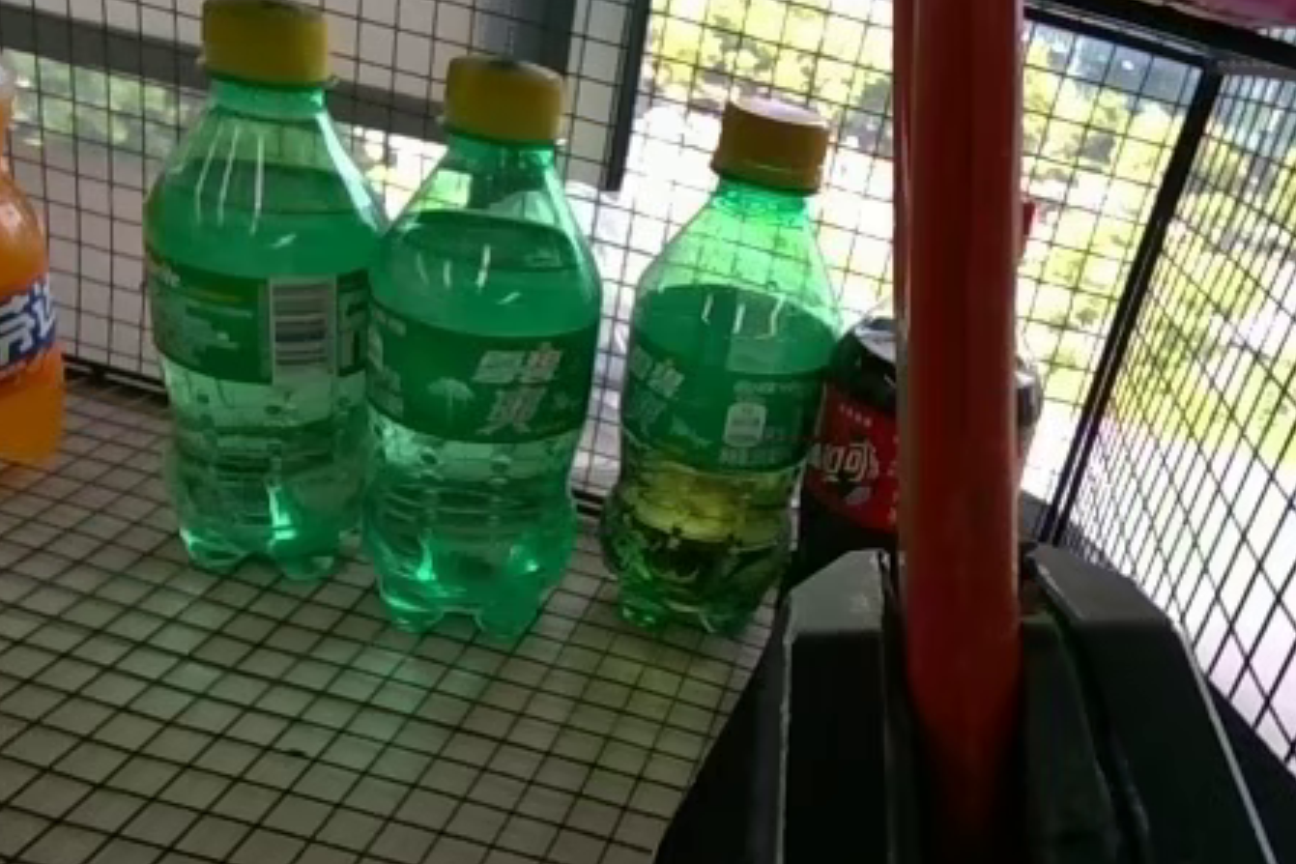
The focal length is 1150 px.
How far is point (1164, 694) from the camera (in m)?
0.068
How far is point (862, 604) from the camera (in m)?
0.077
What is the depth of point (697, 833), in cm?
6.3
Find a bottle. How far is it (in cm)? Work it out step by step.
Position in the image: (262, 218)
Edges: (238, 562), (279, 1)
Apparent span = sqrt((279 - 238)^2 + (562 - 1)^2) = 562 px
True span ≈ 16.0 cm
Distance = focal length * true span / apparent span = 1150 * 16.0 / 562 = 32.7 cm
